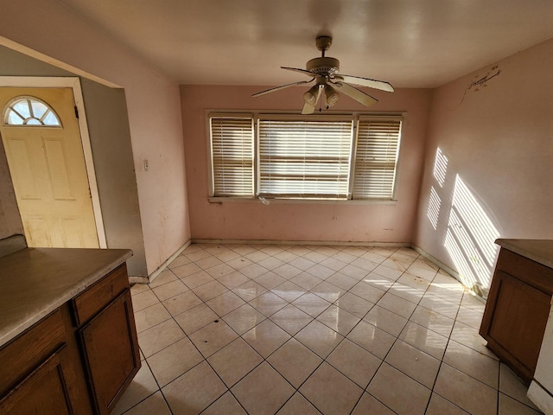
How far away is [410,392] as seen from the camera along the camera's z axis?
1434mm

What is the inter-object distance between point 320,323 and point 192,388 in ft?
3.60

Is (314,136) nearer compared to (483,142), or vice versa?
(483,142)

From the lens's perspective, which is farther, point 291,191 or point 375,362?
point 291,191

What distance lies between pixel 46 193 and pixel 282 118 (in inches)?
113

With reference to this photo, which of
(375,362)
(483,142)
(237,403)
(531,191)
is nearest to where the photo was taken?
(237,403)

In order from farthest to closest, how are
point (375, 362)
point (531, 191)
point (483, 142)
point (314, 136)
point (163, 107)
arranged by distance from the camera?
point (314, 136) > point (163, 107) > point (483, 142) > point (531, 191) > point (375, 362)

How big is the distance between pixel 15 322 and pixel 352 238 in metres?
3.66

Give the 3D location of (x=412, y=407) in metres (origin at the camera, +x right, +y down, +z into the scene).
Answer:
(0.81, 1.18, 1.35)

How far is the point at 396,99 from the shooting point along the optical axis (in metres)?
3.26

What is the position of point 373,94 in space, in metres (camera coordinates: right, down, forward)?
(1.38, -1.60, 3.22)

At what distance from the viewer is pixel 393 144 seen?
3400 mm

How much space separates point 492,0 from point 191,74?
9.34 feet

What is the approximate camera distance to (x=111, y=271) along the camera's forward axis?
1.20 m

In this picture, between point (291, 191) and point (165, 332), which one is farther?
point (291, 191)

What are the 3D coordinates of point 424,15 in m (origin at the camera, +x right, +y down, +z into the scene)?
(1.04, -1.34, 1.60)

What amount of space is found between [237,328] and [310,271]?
4.22ft

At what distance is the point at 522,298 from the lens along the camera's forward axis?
1.48 m

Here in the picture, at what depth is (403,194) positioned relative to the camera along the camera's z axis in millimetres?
3545

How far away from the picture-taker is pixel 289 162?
3.47m

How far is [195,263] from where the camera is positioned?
311cm

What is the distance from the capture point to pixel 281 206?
364 cm

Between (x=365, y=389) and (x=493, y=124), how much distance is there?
2739 millimetres
